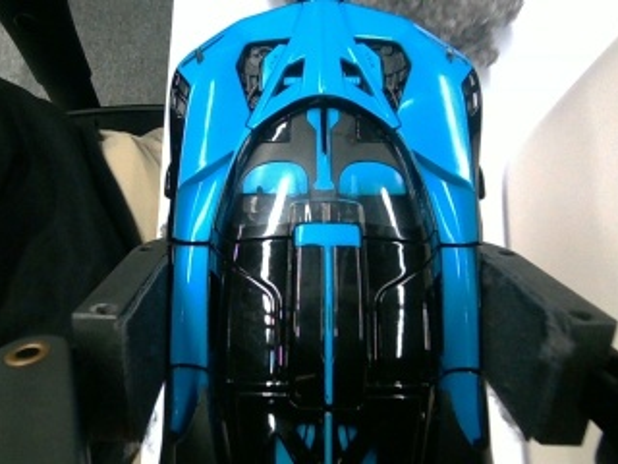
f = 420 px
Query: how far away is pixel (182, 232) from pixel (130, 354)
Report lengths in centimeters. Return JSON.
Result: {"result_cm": 2.3}
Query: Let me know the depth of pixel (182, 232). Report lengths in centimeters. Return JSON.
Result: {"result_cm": 7.4}
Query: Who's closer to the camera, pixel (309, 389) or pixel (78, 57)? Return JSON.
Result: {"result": "pixel (309, 389)"}
